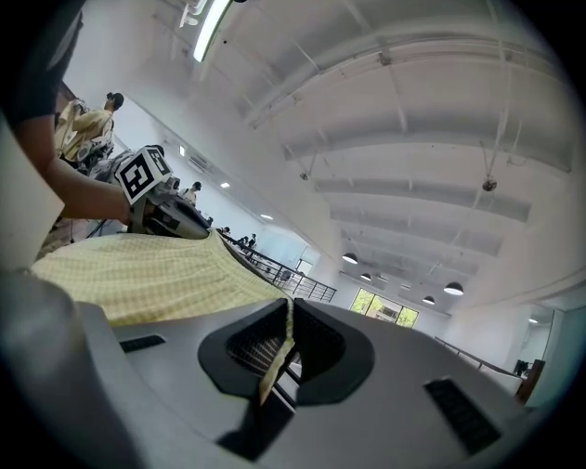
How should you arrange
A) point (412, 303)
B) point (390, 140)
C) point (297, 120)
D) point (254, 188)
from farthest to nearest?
point (412, 303) → point (254, 188) → point (297, 120) → point (390, 140)

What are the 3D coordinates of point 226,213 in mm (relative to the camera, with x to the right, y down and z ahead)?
(-3438, -1089, 6747)

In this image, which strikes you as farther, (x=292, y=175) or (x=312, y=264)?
(x=312, y=264)

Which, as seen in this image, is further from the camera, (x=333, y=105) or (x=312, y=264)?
(x=312, y=264)

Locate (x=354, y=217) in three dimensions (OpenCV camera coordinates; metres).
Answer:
(2.249, -0.609, 4.864)

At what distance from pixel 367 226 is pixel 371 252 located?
2.114 m

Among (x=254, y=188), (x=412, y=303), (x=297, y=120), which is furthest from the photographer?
(x=412, y=303)

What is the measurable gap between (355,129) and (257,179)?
2.580 metres

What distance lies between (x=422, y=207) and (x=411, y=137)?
6.582ft

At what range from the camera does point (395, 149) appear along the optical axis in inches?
79.49

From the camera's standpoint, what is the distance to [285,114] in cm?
239.1

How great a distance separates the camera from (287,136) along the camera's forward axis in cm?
300.2

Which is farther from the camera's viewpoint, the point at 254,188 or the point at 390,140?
the point at 254,188

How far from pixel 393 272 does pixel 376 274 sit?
2.664 ft

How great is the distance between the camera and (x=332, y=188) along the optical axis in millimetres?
4081

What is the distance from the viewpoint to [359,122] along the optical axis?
6.172 ft

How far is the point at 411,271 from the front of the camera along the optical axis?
489.3 centimetres

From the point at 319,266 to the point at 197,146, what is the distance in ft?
20.121

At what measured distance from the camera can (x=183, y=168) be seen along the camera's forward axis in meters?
5.517

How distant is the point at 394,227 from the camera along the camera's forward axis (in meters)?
3.900

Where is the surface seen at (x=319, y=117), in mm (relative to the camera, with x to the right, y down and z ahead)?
(493, -2223, 2163)

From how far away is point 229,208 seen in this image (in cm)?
678.1

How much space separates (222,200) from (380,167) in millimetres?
6734
